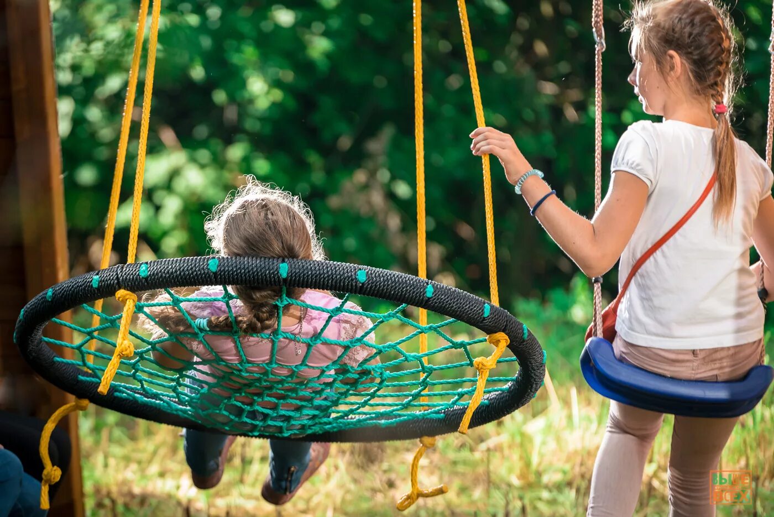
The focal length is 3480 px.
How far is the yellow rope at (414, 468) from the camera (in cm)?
659.2
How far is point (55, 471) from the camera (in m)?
6.56
